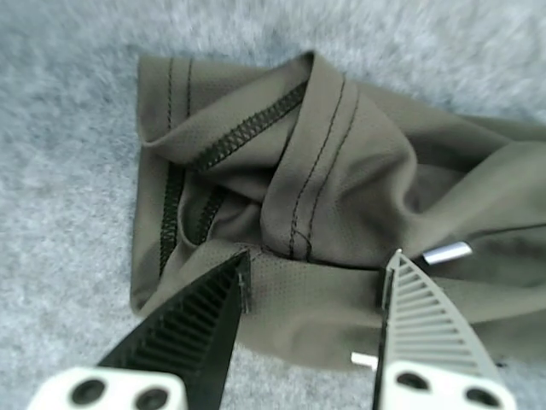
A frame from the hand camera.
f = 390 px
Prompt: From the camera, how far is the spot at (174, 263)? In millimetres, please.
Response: 145 mm.

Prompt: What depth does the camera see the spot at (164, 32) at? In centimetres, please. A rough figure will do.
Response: 14 cm.

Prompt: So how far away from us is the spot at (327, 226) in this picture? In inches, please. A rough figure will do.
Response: 5 in.

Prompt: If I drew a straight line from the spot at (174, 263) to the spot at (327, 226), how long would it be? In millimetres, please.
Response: 58 mm.

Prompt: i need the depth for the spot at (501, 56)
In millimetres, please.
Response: 142 mm.

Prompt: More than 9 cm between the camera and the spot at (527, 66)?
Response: Yes.

